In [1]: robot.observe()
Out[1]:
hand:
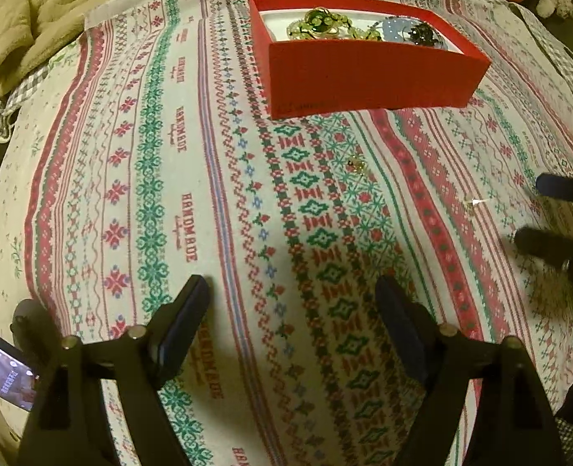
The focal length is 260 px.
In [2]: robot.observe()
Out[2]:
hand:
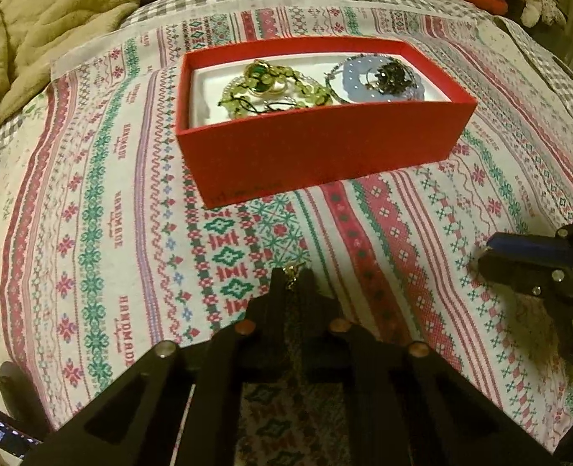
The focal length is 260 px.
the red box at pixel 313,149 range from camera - 12.4 cm
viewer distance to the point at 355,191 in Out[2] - 14.9 cm
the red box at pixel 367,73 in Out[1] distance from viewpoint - 13.1 cm
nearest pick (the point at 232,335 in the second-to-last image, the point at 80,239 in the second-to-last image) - The point at 232,335 in the second-to-last image
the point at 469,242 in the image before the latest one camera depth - 13.0 cm
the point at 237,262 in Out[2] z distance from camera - 13.1 cm
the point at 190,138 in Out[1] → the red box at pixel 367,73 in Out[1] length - 12.0 cm
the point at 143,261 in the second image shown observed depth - 12.9 cm
